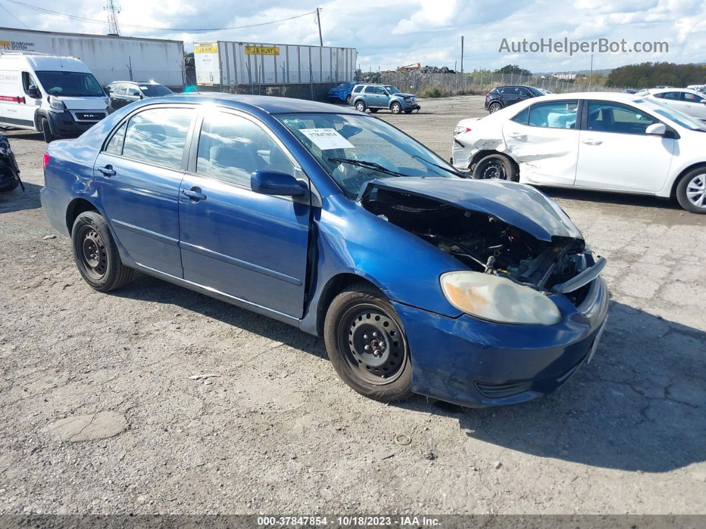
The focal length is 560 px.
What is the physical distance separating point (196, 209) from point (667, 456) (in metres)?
3.21

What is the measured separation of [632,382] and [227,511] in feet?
8.48

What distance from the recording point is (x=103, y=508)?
98.0 inches

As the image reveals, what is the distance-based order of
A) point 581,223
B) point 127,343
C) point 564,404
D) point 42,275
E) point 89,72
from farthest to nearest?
point 89,72 → point 581,223 → point 42,275 → point 127,343 → point 564,404

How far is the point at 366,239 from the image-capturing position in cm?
321

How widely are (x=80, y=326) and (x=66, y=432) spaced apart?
145cm

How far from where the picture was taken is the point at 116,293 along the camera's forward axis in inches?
194

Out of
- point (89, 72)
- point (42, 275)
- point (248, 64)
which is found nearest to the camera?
point (42, 275)

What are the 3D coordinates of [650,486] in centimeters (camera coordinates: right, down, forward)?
(141, 105, 267)

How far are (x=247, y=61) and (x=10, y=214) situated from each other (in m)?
34.0

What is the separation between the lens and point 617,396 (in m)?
3.42

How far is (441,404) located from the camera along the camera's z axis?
334 cm

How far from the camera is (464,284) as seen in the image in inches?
114

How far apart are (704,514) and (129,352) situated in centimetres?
344

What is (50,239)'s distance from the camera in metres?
6.58

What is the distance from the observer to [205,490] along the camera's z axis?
2.61m

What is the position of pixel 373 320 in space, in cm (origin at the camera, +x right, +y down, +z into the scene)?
(12, 32, 321)

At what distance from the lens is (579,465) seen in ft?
9.26

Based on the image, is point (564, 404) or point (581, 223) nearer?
point (564, 404)

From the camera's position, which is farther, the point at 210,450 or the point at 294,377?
the point at 294,377

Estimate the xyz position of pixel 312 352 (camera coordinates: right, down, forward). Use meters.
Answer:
(-0.29, 0.62, 3.96)

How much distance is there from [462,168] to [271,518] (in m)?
7.58

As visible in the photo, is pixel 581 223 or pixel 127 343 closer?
pixel 127 343
